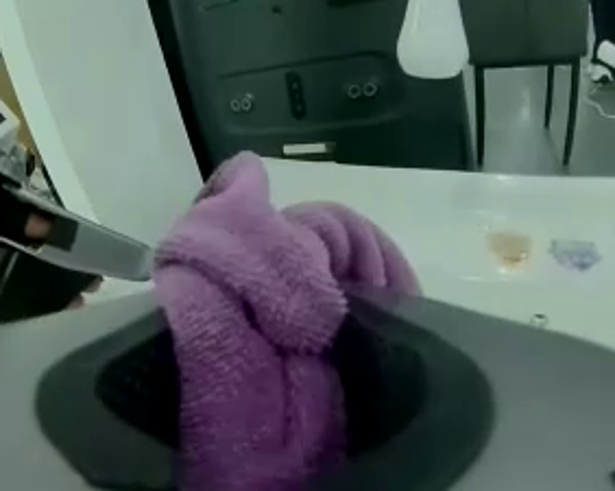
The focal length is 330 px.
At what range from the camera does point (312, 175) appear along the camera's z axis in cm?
38.8

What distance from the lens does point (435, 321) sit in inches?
3.16

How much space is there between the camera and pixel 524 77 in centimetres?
155.4

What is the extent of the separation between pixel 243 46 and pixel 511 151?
48.42 inches

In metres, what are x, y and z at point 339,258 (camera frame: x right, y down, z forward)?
(0.010, 0.004, 0.109)

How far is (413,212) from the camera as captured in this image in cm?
31.9

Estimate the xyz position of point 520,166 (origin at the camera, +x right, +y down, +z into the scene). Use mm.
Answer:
(832, -245, 1173)

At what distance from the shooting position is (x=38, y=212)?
16.0 cm

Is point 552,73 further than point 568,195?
Yes

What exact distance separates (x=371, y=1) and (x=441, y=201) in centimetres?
31.9

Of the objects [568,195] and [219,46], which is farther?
[219,46]

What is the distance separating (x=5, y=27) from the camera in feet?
1.052

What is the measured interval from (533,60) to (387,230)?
91.4 cm

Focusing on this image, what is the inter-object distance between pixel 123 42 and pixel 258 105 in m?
0.271

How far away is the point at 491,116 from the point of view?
56.90 inches

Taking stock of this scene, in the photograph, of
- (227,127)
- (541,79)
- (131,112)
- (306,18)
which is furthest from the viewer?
(541,79)

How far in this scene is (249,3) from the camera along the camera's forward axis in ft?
1.392
